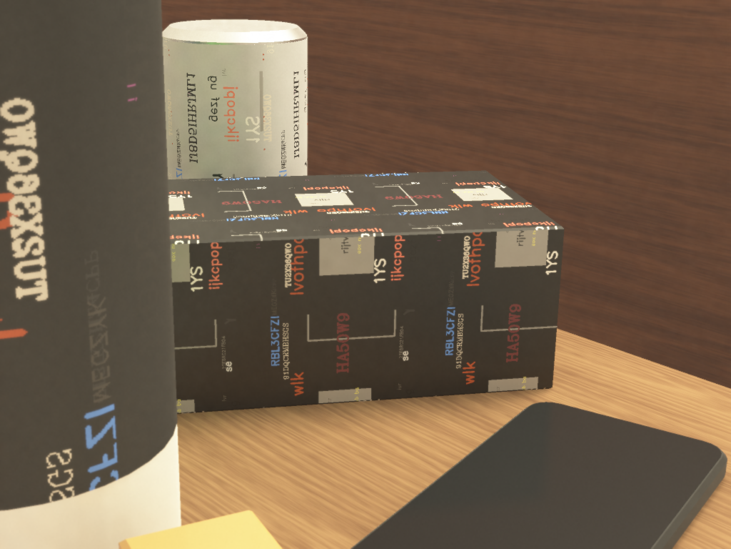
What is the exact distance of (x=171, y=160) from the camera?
1.652ft

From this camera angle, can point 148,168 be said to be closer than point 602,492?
Yes

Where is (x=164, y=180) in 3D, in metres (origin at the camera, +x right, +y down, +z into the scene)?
(-0.049, -0.023, 0.274)

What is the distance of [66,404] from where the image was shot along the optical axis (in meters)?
0.25

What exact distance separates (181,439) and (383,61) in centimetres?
64.4

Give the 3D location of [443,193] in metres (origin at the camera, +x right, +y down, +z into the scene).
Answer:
(0.032, -0.033, 0.451)

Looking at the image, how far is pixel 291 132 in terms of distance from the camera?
1.638ft

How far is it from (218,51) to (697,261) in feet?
1.41

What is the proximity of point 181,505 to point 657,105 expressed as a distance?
54.2 cm

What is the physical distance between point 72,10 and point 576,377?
10.51 inches

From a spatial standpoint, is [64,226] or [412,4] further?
[412,4]

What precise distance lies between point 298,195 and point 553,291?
0.11 m

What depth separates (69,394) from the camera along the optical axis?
25.4cm

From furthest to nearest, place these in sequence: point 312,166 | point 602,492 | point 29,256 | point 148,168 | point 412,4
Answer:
point 312,166 > point 412,4 > point 602,492 > point 148,168 > point 29,256

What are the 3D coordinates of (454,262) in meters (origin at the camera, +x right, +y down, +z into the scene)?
(0.032, -0.004, 0.401)

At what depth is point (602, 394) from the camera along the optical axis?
1.383ft

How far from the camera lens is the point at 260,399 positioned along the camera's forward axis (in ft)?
1.32

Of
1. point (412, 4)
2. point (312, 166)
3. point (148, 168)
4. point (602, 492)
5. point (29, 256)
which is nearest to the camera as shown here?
point (29, 256)

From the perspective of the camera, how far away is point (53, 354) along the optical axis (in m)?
0.25

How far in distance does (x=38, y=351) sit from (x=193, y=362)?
147mm

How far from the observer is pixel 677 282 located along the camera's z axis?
79.1cm

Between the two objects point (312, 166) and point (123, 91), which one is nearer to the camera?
point (123, 91)

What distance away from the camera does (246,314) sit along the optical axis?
39.1cm
